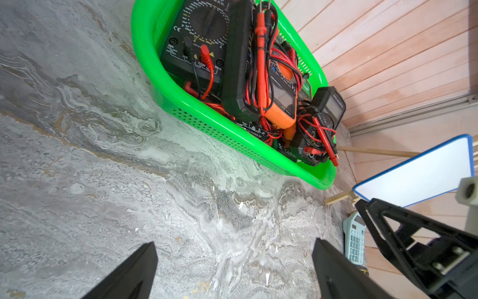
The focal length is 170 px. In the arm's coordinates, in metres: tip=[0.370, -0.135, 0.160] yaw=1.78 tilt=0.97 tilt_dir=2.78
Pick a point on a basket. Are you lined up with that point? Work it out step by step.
Basket: at (155, 14)
Going straight down, the gripper lands at: (160, 227)
Offset right in the picture ≈ -0.054 m
Offset up in the picture ≈ 0.177 m
Picture right, in the arm's axes = (cos(yaw), sin(yaw)) = (cos(1.78), sin(1.78)) = (-0.208, 0.978)
Picture up, in the arm's axes = (-sin(yaw), cos(yaw)) = (-0.978, -0.208)
Move = offset right × picture right + offset up × picture up = -0.054 × (-0.208, 0.978) + 0.177 × (-0.978, -0.208) = (-0.162, -0.090) m
New position = tip + move = (0.370, -0.135) + (-0.162, -0.090) = (0.208, -0.225) m
Distance to move = √((-0.162)² + (-0.090)²) = 0.185 m
Lined up (within 0.02 m)? 0.185 ≥ 0.02, so no
